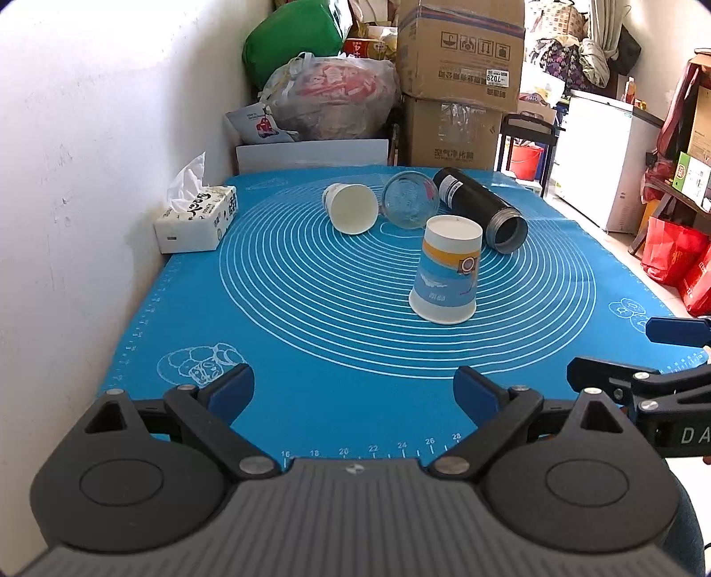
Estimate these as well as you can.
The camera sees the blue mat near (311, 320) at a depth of 0.31 m.
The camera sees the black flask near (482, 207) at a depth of 0.41 m.
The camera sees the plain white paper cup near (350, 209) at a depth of 0.43 m.
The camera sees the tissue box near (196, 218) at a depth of 0.39 m.
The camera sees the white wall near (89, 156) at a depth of 0.23 m.
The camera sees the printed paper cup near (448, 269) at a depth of 0.28 m.
